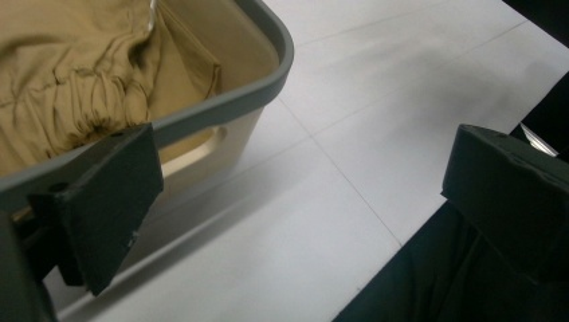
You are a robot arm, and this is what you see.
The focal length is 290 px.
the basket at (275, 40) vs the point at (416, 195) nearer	basket at (275, 40)
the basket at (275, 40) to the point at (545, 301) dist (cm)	28.0
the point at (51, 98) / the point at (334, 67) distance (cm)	22.9
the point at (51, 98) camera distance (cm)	14.0
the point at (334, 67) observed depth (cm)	28.8
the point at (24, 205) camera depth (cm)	7.2
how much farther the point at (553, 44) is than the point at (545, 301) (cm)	26.5
